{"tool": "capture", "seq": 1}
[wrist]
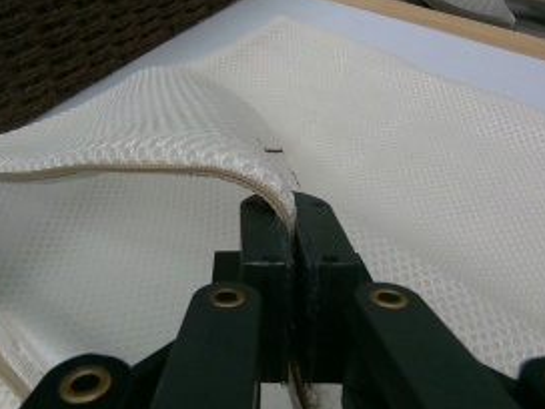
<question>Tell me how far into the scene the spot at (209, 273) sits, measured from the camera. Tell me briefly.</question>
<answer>Somewhere near 7.7 inches.</answer>
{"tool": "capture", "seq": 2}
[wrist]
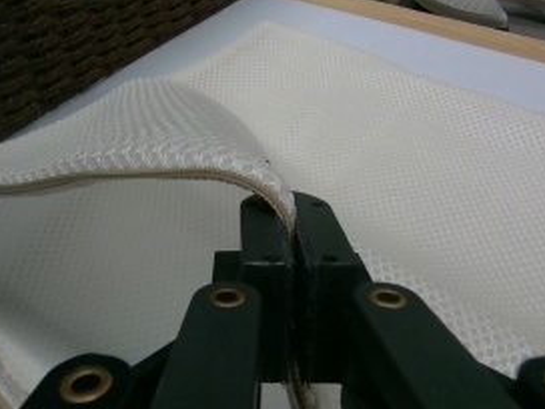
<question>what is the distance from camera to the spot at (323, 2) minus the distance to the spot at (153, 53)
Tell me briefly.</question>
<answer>3.2 inches behind.</answer>
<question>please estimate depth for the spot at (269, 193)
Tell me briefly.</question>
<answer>Roughly 3.8 inches from the viewpoint.</answer>
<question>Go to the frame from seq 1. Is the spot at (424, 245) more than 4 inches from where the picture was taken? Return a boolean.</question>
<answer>True</answer>
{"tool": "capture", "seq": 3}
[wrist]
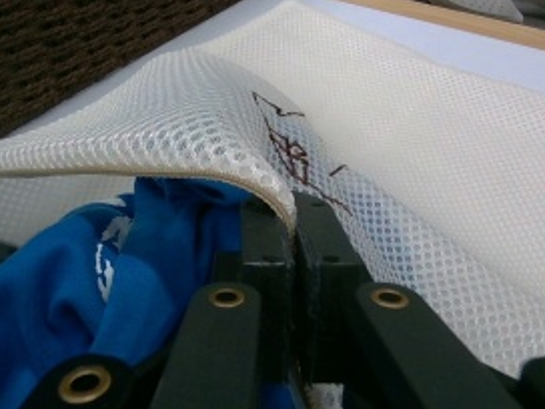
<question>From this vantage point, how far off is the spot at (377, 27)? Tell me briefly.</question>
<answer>Estimated at 14.7 inches.</answer>
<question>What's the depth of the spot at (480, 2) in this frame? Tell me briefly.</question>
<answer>64.2 inches or so.</answer>
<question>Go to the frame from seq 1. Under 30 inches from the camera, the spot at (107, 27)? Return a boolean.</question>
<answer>True</answer>
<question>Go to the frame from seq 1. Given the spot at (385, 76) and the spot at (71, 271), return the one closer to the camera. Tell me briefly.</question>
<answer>It's the spot at (71, 271).</answer>
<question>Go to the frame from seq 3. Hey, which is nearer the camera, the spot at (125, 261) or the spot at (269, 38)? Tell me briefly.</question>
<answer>The spot at (125, 261) is closer to the camera.</answer>
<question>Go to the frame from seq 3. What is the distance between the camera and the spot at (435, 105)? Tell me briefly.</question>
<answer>11.3 inches.</answer>
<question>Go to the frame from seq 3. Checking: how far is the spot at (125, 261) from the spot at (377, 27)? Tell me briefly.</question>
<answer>About 13.5 inches apart.</answer>
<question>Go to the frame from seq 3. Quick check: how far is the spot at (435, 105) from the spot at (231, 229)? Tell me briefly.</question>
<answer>Looks like 8.8 inches.</answer>
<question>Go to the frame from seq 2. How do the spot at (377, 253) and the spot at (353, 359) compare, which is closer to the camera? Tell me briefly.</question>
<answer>Pretty sure it's the spot at (353, 359).</answer>
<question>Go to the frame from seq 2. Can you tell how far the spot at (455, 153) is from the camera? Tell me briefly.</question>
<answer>Its depth is about 10.4 inches.</answer>
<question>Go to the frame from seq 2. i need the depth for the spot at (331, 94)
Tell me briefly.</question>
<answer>About 11.9 inches from the camera.</answer>
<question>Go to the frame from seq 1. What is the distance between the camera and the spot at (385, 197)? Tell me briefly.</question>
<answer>Its depth is about 9.3 inches.</answer>
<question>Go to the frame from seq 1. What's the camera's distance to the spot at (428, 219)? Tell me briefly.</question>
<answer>The spot at (428, 219) sits about 9.0 inches away.</answer>
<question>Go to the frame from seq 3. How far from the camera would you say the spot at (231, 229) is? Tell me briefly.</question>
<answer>The spot at (231, 229) sits about 4.4 inches away.</answer>
